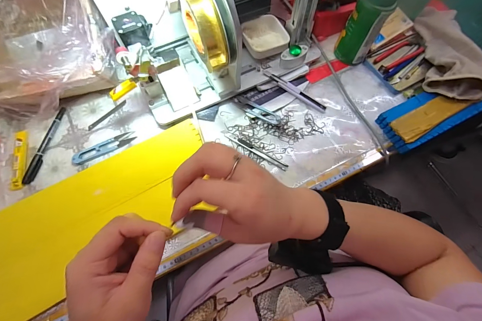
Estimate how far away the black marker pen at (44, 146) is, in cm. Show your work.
Edges: (65, 107), (24, 186)
True size across the line of sight: about 14.9 cm
Size in the image = sqrt((65 - 24)^2 + (186 - 107)^2) = 89 px
Focal length: about 250 px
Distance = focal length * true size / size in the image = 250 * 14.9 / 89 = 41.9 cm
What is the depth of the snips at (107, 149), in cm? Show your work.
Edges: (72, 163), (135, 135)
True size across the line of sight: about 11.7 cm
Size in the image = sqrt((135 - 72)^2 + (163 - 135)^2) = 69 px
Distance = focal length * true size / size in the image = 250 * 11.7 / 69 = 42.4 cm
